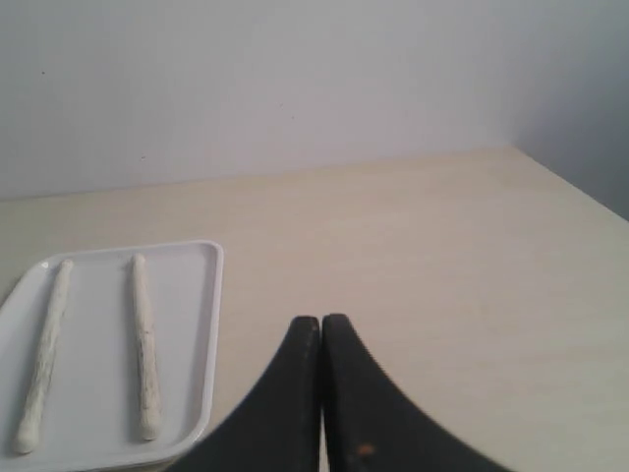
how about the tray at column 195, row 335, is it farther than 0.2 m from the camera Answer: yes
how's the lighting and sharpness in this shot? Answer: the light is soft and even, but the image is a bit blurry.
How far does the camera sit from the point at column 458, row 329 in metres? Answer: 0.397
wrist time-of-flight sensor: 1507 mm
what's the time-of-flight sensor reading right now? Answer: 1507 mm
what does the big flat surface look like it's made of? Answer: light wood or wood laminate
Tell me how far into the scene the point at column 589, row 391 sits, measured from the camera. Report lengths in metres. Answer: 0.339
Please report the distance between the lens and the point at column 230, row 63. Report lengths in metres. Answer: 0.621
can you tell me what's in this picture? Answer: a shallow white tray holding two long pale sticks sits on a light tabletop, with dark gripper fingers poking in at the bottom and a plain wall behind.
